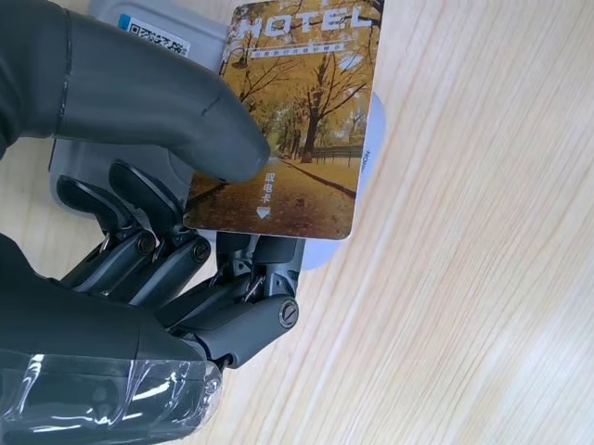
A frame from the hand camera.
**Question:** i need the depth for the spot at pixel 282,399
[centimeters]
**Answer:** 22.8cm

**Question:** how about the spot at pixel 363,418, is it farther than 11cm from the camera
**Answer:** Yep

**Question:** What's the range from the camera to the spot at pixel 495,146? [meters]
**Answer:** 0.222m

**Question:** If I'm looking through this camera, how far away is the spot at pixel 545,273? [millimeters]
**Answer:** 258mm

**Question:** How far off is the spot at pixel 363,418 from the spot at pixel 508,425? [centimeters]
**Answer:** 11.9cm

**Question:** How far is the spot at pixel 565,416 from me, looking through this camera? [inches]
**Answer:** 12.2in

